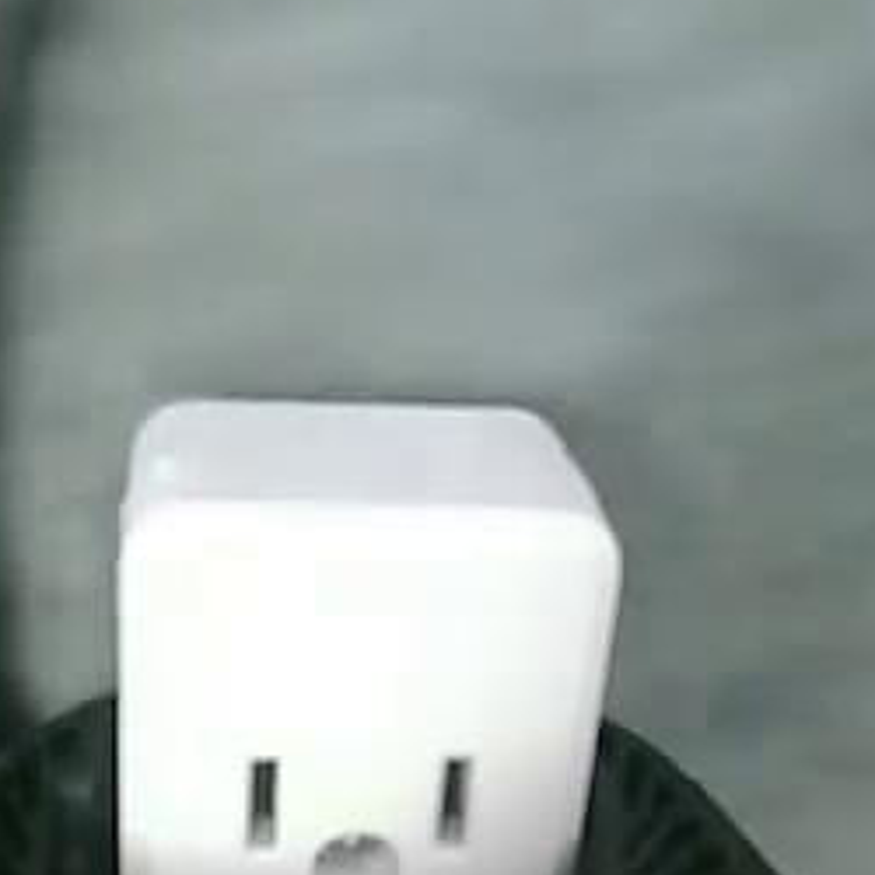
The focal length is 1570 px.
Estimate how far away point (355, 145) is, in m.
0.112
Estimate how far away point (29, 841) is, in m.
0.105
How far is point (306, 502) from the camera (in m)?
0.098
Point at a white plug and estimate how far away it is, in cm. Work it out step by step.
Location: (365, 589)
Edges: (120, 792), (586, 792)
Size in the image = 586 − 120 = 466 px
True size ≈ 3.2 cm
Depth = focal length × true size ÷ size in the image = 1570 × 3.2 ÷ 466 = 10.8 cm
